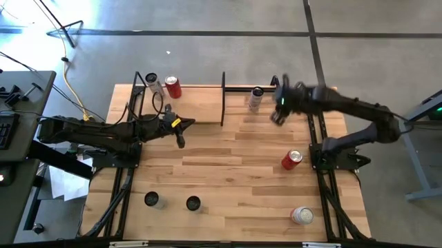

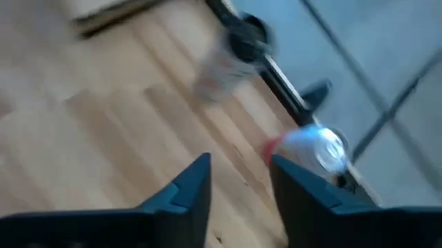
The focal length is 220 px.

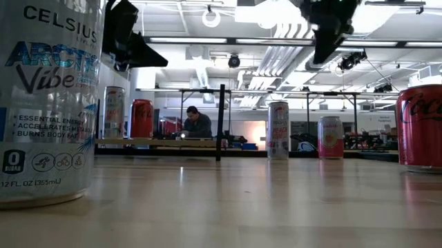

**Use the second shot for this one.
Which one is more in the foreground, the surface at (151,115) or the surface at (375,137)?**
The surface at (151,115)

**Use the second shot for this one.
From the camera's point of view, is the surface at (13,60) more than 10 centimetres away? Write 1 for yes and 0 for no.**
1

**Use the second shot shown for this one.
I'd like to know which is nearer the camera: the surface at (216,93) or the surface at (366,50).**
The surface at (216,93)

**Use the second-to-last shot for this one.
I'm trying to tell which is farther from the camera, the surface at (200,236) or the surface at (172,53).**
The surface at (172,53)

